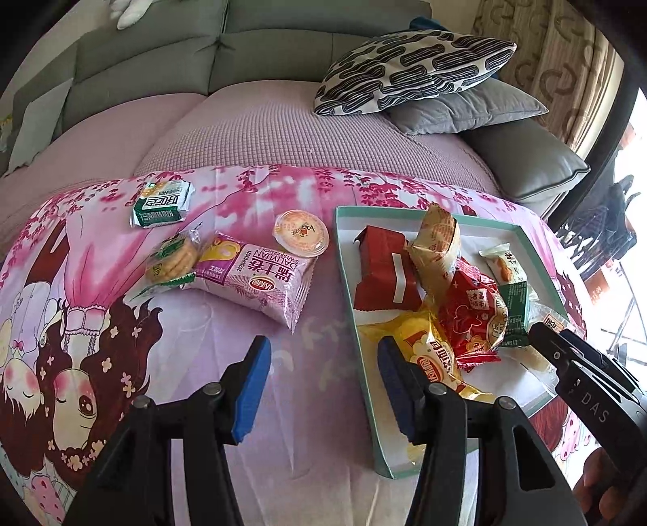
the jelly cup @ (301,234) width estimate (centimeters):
4.8
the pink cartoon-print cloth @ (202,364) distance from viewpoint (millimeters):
163
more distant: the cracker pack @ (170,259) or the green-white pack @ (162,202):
green-white pack
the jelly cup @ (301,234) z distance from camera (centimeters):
20.4
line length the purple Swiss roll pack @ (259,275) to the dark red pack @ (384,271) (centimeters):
9.9
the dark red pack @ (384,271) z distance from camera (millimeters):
198
